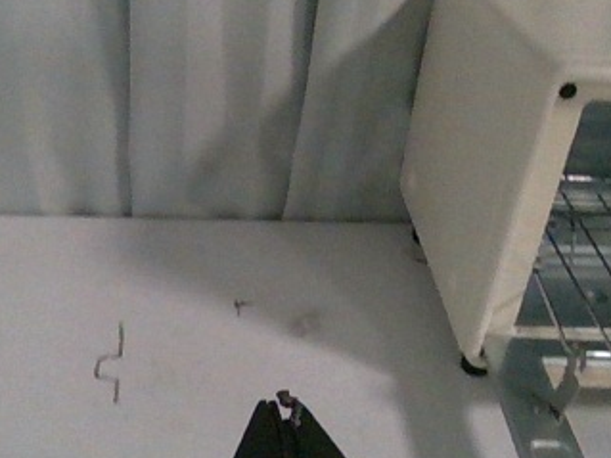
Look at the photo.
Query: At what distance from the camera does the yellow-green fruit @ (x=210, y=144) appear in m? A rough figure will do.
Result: I can't find the yellow-green fruit in this picture.
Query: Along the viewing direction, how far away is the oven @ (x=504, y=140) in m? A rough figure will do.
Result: Around 0.41 m
